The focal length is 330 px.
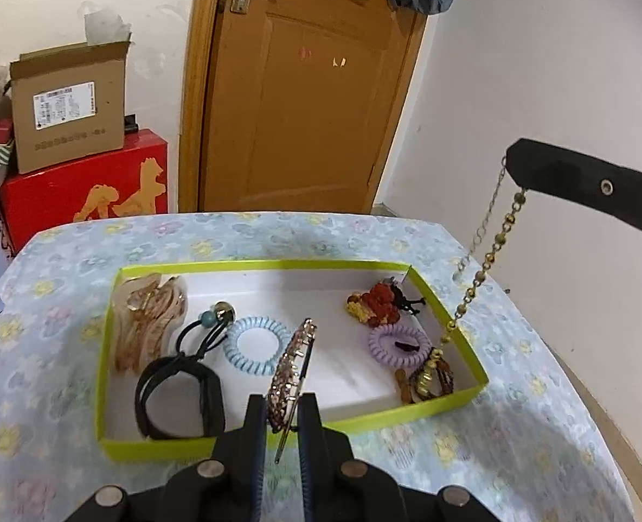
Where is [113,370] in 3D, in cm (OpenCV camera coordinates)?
(-13.4, 6.7, 17.6)

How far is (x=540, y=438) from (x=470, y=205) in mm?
1172

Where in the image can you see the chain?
[482, 265]

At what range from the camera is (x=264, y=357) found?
23.9cm

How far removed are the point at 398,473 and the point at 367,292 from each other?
181mm

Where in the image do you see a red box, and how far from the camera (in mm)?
(89, 189), 585 mm

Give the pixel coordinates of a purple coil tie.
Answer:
[399, 343]

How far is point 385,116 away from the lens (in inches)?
50.99

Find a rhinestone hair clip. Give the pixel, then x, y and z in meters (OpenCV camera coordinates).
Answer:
(291, 365), at (-0.011, 0.041, 0.128)

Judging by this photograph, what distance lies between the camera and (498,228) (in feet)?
3.860

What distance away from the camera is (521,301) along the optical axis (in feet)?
3.744

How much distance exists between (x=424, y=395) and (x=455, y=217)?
4.060 ft

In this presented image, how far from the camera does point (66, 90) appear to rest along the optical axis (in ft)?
1.468

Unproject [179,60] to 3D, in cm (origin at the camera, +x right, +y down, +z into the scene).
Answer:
(-34.2, -54.7, 70.6)

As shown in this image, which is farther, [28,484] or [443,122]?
[443,122]

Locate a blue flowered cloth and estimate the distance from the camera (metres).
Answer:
(452,451), 0.208 metres

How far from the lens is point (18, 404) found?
0.467ft

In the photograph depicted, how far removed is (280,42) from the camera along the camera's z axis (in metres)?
0.815

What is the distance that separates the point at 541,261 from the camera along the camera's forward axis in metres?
1.046

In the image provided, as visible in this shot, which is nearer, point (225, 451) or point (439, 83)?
point (225, 451)

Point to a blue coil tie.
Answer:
(254,345)

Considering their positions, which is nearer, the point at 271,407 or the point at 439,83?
the point at 271,407

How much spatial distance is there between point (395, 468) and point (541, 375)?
238 millimetres
